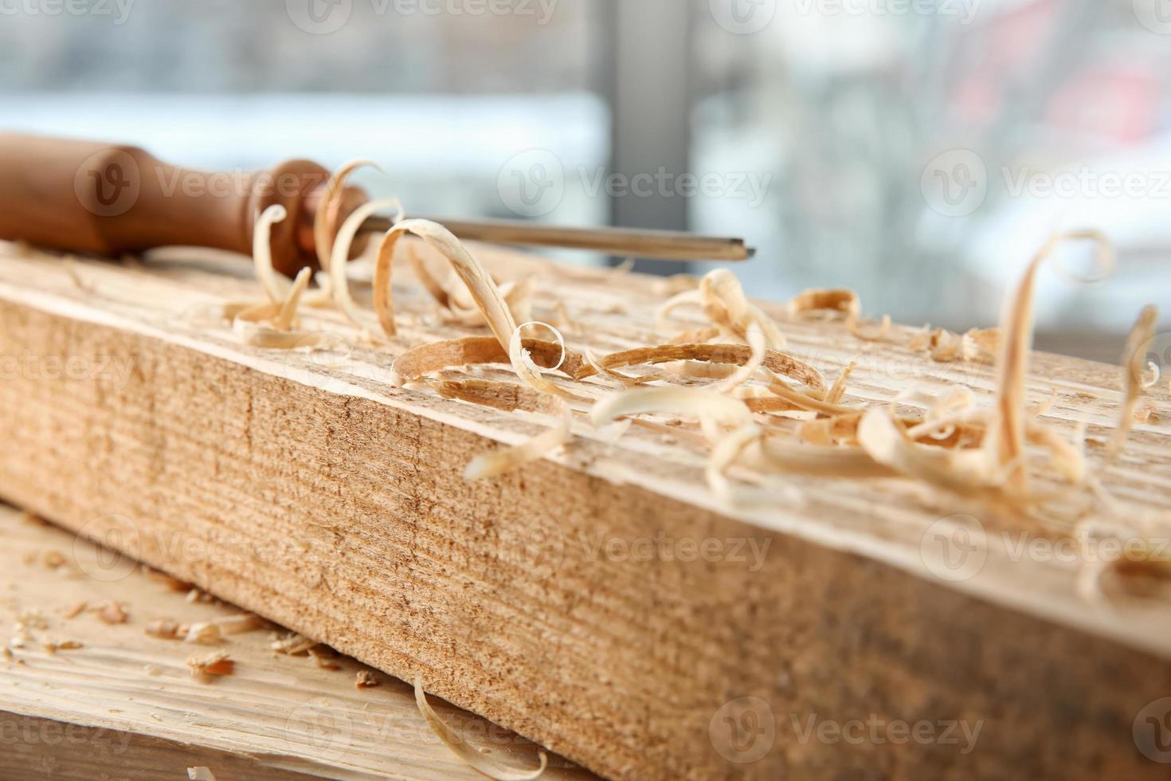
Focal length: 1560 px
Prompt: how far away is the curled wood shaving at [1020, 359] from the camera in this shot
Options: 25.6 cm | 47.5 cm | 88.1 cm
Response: 25.6 cm

